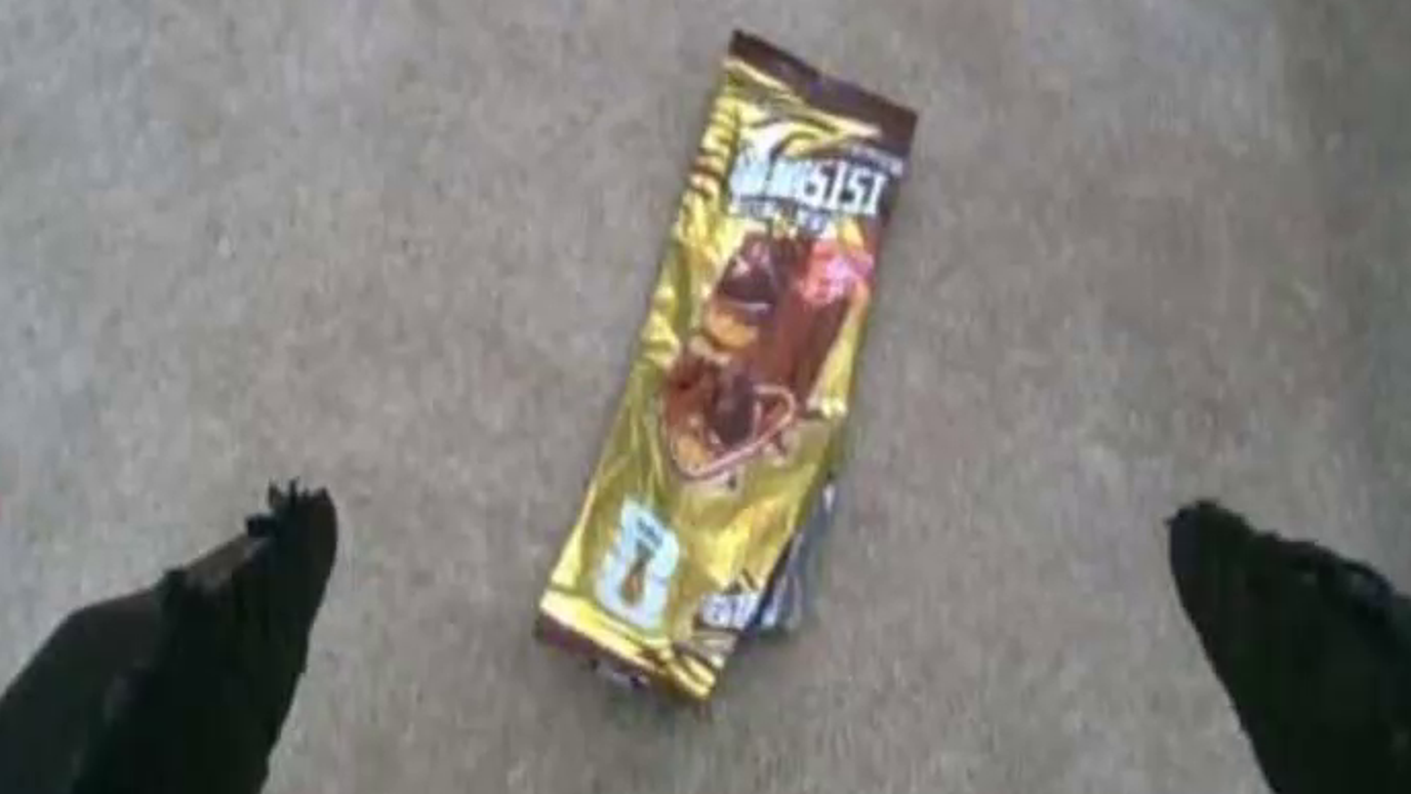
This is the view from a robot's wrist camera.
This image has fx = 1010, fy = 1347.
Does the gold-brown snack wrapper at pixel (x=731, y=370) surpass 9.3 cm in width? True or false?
False.
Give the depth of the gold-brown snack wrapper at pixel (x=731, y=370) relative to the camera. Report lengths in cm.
Depth: 34.2 cm.
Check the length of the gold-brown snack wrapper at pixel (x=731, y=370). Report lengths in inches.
8.0 in end to end.
